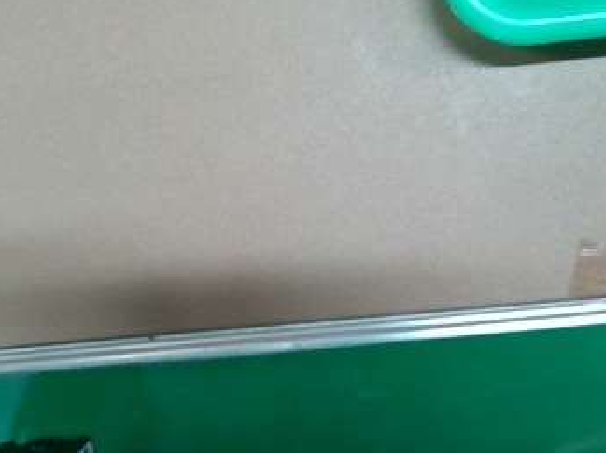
**Question:** nearer the camera? pixel x=201, y=244 or pixel x=494, y=397
**Answer:** pixel x=494, y=397

**Question:** Give me the depth of pixel x=46, y=367. A rough figure will do. Don't use digits.
**Answer:** twenty-one centimetres

**Question:** Depth estimate for pixel x=310, y=137, please. A rough figure will do. Don't use digits.
**Answer:** twenty-seven centimetres

**Question:** Say how far pixel x=248, y=97 is from pixel x=116, y=441. A rough figure will do. Don't use digits.
**Answer:** fourteen centimetres

**Question:** depth from camera for pixel x=431, y=288
A rough figure will do. Don't use digits.
**Answer:** twenty-seven centimetres

**Question:** How far apart are pixel x=431, y=288 and pixel x=46, y=367 in real space, point to point? A rough figure will do. Don't use digits.
**Answer:** fifteen centimetres

**Question:** Check whether pixel x=116, y=441 lies at a greater depth than pixel x=248, y=97. Answer yes or no.
**Answer:** no

**Question:** From pixel x=201, y=244, how far is pixel x=310, y=137? A rough figure will do. Don't use digits.
**Answer:** six centimetres

